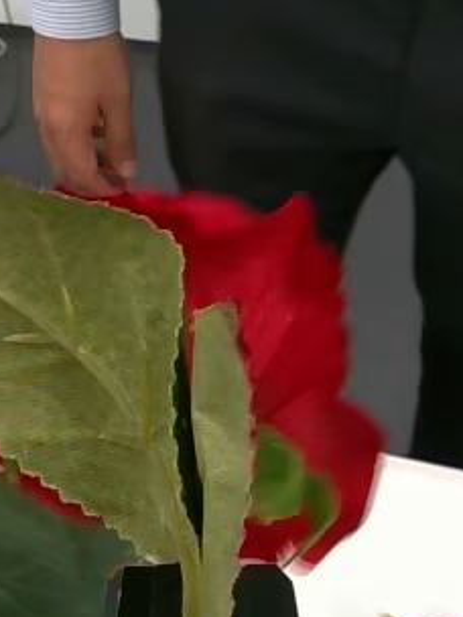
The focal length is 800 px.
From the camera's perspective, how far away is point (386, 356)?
141.2 centimetres

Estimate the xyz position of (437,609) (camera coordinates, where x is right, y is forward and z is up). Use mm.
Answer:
(93, 390, -135)

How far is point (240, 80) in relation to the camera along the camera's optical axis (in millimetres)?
543

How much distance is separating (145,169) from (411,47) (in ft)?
4.16

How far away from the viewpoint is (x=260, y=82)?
0.54 meters

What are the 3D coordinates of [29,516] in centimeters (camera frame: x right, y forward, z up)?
(-9.3, 37.6, -9.4)

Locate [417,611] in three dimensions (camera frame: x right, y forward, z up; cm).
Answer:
(8.3, 38.9, -13.6)

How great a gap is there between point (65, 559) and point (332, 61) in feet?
1.10

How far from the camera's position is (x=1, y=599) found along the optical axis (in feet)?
1.21

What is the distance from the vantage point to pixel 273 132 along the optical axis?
1.891 feet

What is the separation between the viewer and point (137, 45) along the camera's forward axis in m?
2.02

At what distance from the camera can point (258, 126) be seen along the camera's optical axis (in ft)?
1.88

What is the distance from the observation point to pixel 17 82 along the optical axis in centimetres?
190.3

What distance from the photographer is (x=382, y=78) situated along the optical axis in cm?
51.3
